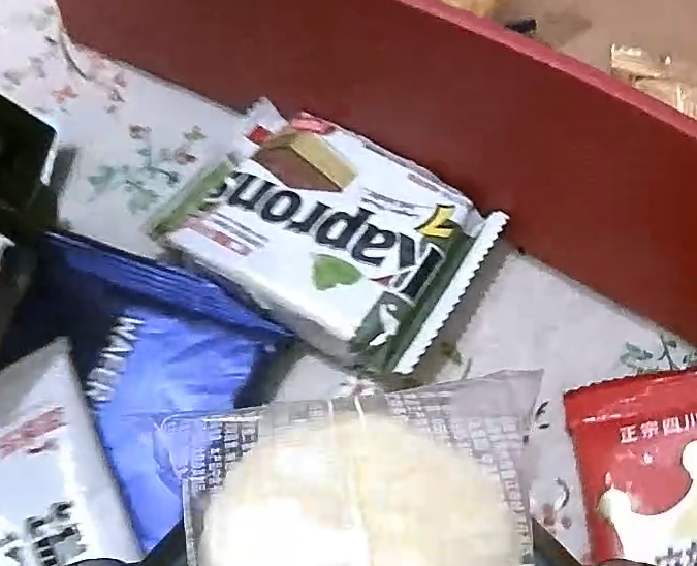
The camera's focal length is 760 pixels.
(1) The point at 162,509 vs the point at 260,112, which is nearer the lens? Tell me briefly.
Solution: The point at 162,509.
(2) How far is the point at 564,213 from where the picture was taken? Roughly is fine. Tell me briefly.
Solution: About 194 mm from the camera.
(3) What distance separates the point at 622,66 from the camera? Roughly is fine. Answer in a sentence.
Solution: That's 247 mm.
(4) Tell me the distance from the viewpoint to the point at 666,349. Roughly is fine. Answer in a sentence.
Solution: Its depth is about 200 mm.
